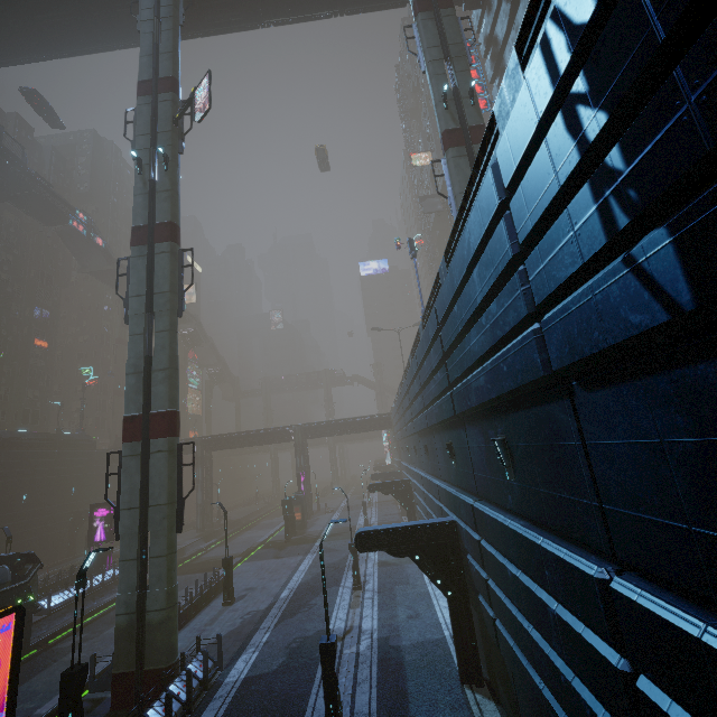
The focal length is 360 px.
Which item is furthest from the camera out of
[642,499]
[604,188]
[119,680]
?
[119,680]

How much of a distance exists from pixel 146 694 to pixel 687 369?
58.8 ft

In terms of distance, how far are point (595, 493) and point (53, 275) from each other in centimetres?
7365

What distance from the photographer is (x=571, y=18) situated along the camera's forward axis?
348 cm

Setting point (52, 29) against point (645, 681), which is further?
point (52, 29)

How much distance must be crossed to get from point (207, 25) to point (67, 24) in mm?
10182

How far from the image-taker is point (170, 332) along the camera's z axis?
1574 centimetres

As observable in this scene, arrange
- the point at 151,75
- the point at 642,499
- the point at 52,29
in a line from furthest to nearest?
the point at 52,29 > the point at 151,75 > the point at 642,499

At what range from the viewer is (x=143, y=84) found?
19.2 meters

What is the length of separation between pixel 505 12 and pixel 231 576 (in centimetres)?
4410

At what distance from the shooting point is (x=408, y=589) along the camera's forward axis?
778 inches

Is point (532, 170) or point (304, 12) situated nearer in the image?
point (532, 170)

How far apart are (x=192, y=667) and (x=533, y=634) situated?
13281 millimetres

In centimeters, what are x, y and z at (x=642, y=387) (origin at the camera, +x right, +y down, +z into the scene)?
(275, 28, 348)

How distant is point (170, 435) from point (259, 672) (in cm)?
971

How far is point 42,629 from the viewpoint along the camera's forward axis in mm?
22062

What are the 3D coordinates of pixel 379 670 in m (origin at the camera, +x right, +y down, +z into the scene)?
(0.75, 11.22, 12.89)

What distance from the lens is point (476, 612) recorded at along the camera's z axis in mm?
11203

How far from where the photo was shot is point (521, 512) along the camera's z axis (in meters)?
7.00

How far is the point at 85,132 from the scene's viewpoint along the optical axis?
71.7 metres

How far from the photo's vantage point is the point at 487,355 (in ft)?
24.0

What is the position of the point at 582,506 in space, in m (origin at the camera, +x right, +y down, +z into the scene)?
(3.01, 2.00, 4.82)

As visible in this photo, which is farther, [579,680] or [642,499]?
[579,680]
